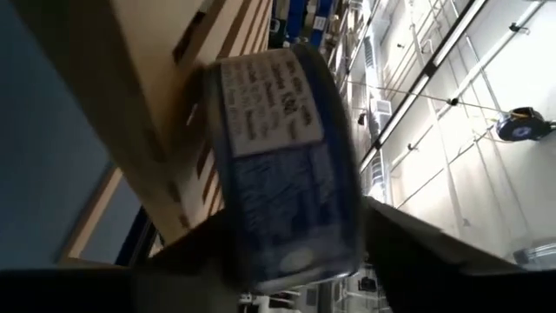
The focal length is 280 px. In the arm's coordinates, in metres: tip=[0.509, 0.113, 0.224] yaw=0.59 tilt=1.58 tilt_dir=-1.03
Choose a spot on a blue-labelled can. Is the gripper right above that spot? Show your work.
Blue-labelled can: at (287, 165)
Going straight down, the gripper lands at: (180, 178)
Error right in the picture ≈ 0.026 m
Error up in the picture ≈ 0.026 m
Picture right, in the arm's axes = (cos(yaw), sin(yaw)) = (cos(0.59), sin(0.59)) = (0.831, 0.556)
Picture up, in the arm's axes = (-sin(yaw), cos(yaw)) = (-0.556, 0.831)
Move = error right · picture right + error up · picture up = 0.026 · (0.831, 0.556) + 0.026 · (-0.556, 0.831) = (0.007, 0.036) m
New position = tip + move = (0.509, 0.113) + (0.007, 0.036) = (0.516, 0.149) m
Length of the move = √(0.007² + 0.036²) = 0.037 m
Lined up (within 0.02 m)? 0.037 ≥ 0.02, so no
